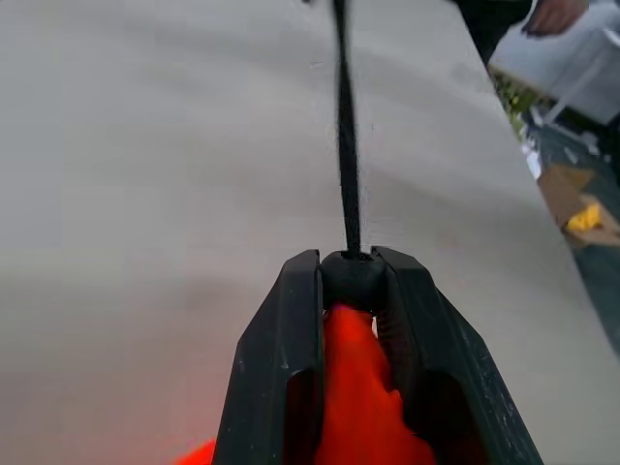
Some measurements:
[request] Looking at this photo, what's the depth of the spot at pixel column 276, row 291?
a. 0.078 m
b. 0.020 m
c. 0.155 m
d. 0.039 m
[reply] a
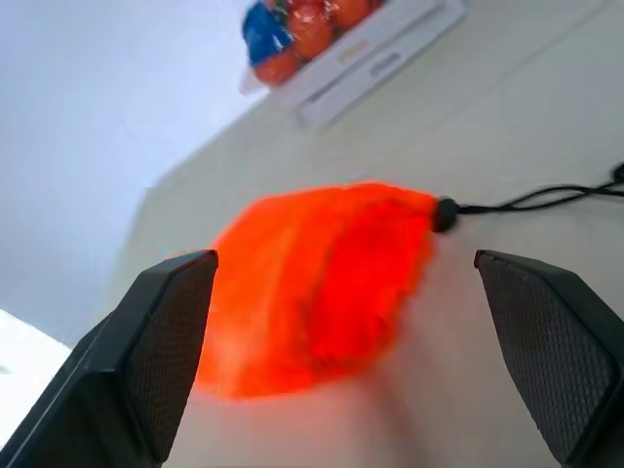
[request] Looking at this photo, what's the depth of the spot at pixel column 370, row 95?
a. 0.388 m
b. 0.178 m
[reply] a
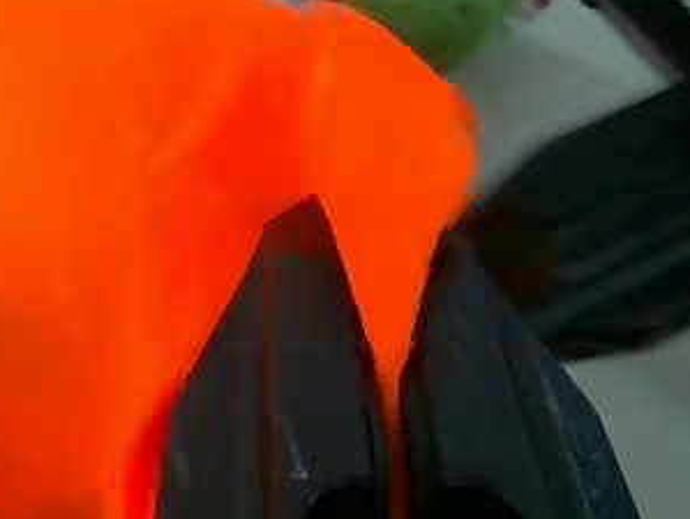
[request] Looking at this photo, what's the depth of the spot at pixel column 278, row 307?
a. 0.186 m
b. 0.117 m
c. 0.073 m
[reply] c
